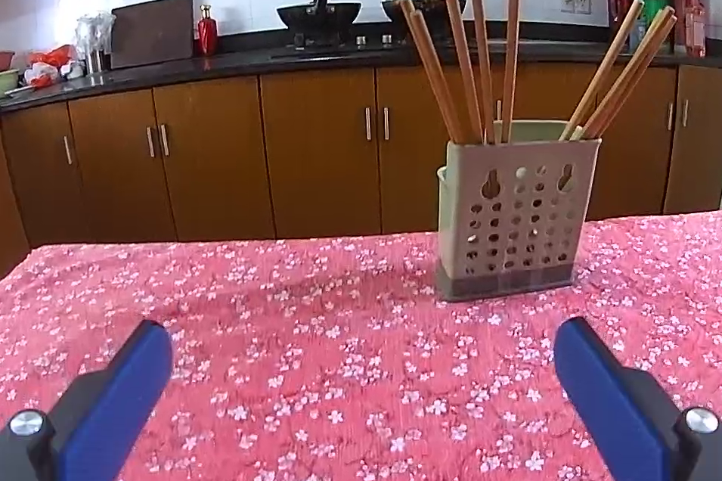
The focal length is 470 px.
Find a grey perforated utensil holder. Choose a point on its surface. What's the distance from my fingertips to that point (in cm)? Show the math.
Where the fingertips would meet: at (363, 318), depth ≈ 13.1 cm
Grey perforated utensil holder: at (512, 203), depth ≈ 36.1 cm
Forward = object depth - fingertip depth = 36.1 - 13.1 = 23.0 cm
Right of the fingertips ≈ 11.8 cm
Down from the fingertips ≈ -3.0 cm
Straight-line distance = √(forward² + right² + down²) = √(23.0² + 11.8² + (-3.0)²) = 26.0 cm
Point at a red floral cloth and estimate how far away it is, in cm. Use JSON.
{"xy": [365, 472], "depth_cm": 23.0}
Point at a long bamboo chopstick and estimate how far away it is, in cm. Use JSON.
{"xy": [432, 66], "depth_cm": 29.8}
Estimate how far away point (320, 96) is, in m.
1.47
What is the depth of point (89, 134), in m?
1.48
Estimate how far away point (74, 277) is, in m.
0.43
